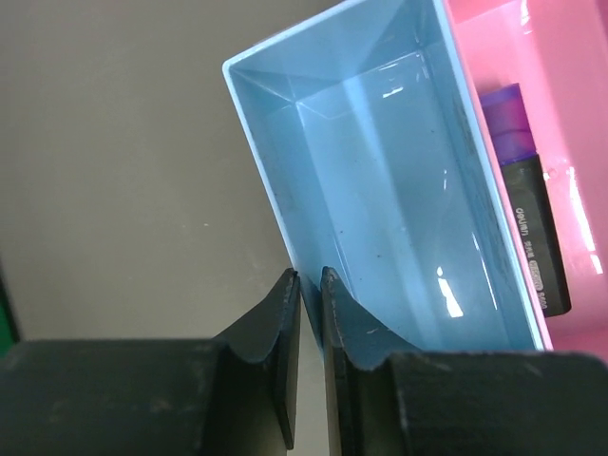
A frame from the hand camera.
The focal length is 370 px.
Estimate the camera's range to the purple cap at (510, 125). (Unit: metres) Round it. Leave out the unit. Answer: 0.16
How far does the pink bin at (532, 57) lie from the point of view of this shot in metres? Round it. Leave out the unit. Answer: 0.16
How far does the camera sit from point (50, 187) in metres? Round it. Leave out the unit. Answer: 0.24
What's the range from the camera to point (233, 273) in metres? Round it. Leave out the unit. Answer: 0.22
